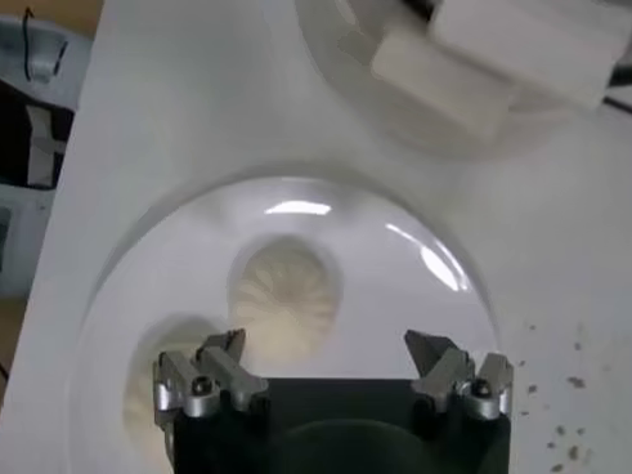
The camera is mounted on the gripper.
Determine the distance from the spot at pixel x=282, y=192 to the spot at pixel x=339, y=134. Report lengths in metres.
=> 0.083 m
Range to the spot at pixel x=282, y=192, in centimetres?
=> 32.3 cm
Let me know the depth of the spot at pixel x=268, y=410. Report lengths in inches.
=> 6.0 in
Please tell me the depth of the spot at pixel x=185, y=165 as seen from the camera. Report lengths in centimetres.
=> 34.3 cm
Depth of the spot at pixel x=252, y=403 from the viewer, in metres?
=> 0.149 m
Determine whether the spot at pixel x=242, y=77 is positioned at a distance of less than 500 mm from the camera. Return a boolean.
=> True
